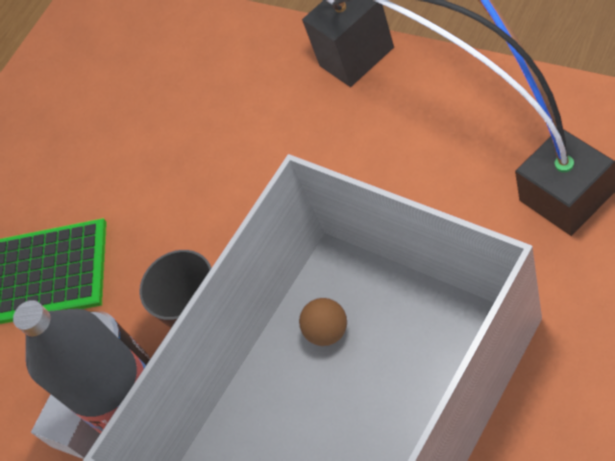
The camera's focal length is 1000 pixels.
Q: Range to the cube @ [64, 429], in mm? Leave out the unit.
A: 1163
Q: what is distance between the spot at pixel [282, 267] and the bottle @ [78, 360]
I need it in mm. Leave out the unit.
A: 313
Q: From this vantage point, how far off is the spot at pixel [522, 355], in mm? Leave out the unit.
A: 1123
